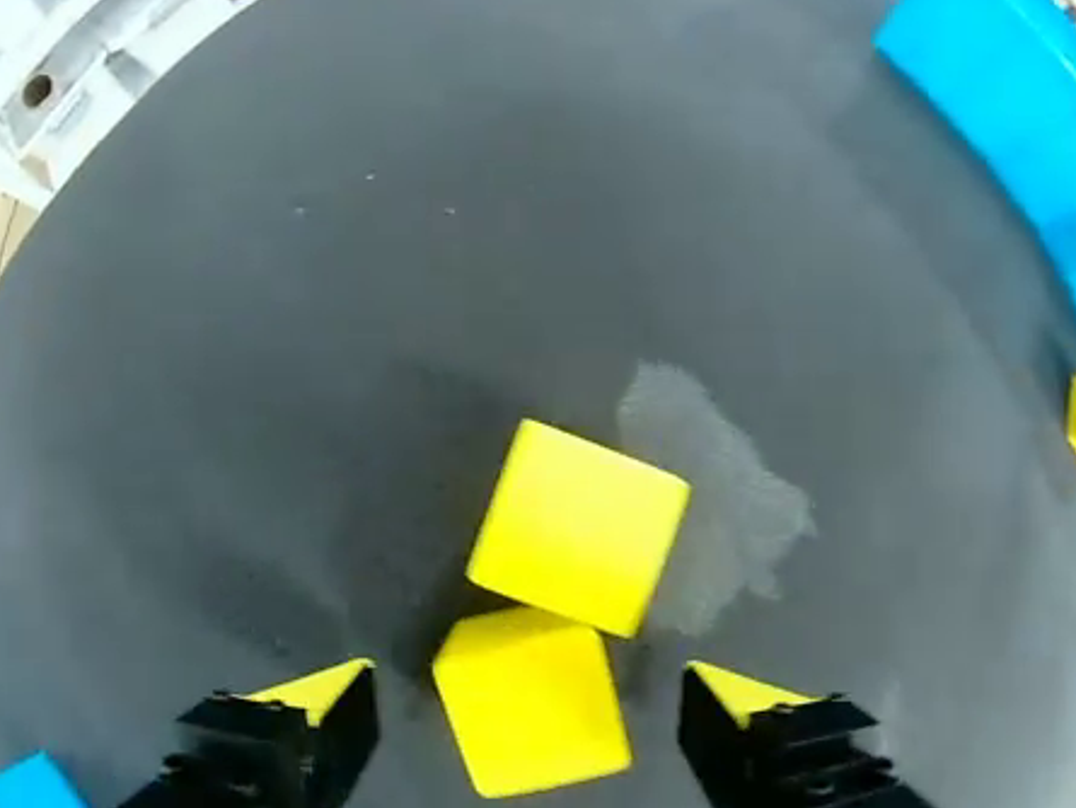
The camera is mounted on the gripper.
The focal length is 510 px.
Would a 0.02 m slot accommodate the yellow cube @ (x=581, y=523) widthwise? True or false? False
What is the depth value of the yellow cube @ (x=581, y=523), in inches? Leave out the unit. 3.4
